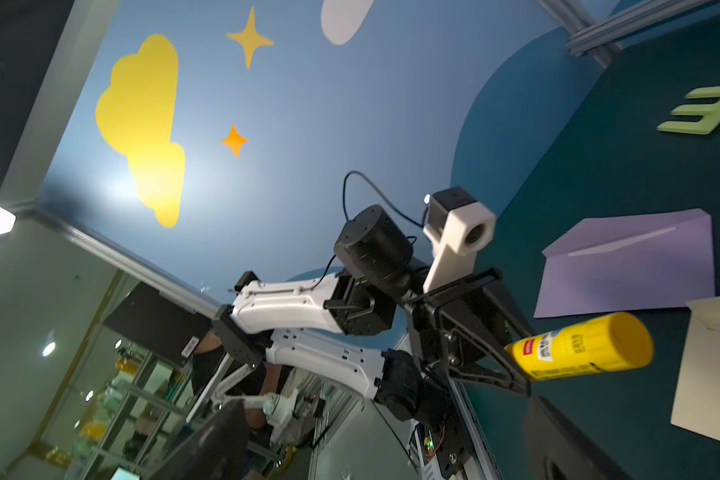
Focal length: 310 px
Query: Swinging the camera left or right: which one points it more away from the lilac envelope?
Result: Left.
Query: Sweeping your eyes across from the right edge, would the lilac envelope be seen before or after the midpoint?
Result: Before.
